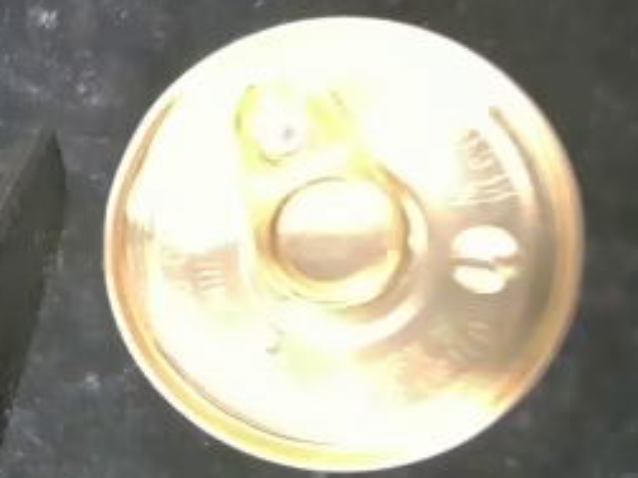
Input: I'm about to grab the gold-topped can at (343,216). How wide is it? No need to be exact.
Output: 0.07 metres
